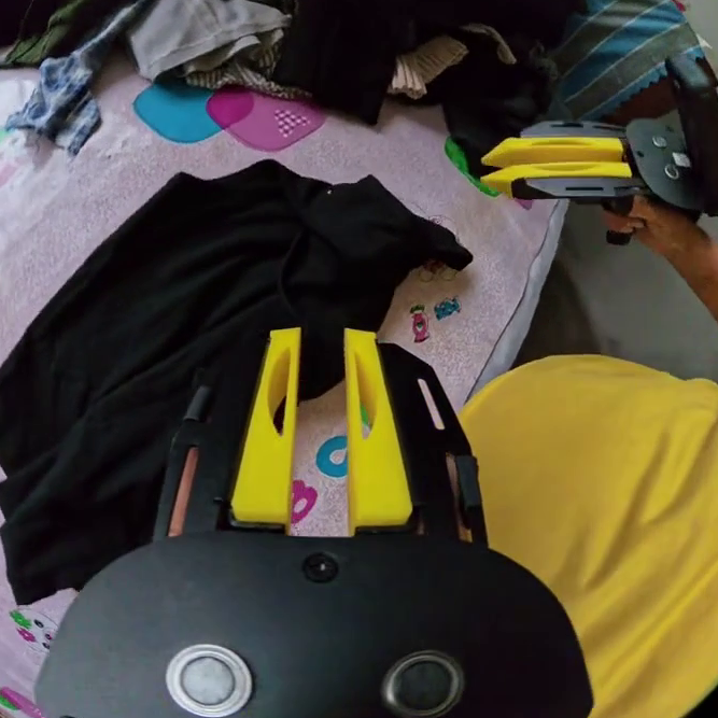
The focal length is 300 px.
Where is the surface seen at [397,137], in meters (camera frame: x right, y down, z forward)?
(0.073, -0.342, 0.397)

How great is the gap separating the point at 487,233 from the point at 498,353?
7.75 inches

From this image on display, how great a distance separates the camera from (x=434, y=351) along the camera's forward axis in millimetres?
384

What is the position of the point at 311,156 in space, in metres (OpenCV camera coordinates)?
(-0.053, -0.257, 0.329)

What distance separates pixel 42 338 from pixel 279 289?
250mm

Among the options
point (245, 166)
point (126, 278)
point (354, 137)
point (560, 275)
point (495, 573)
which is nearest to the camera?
point (495, 573)

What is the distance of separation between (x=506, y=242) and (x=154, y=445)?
58.4cm

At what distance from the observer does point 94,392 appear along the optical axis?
210 millimetres

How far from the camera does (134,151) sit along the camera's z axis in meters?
0.229

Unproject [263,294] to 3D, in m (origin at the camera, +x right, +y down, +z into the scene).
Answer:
(-0.097, -0.066, 0.294)

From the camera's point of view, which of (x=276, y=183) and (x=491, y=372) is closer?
(x=276, y=183)

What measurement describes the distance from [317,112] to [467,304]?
1.143 feet

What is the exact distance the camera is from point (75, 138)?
0.187 m

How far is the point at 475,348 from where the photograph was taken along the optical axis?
41.8 centimetres

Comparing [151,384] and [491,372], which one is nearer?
[151,384]

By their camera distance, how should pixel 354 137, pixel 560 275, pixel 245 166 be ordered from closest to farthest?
pixel 245 166, pixel 354 137, pixel 560 275

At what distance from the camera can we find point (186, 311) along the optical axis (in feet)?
0.845

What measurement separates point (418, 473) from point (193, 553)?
56 mm

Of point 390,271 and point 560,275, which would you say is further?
point 560,275

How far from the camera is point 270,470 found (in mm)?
71

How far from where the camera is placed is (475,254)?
437 millimetres

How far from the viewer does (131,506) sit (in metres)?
0.220

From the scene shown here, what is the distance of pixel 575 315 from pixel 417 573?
8.593 feet
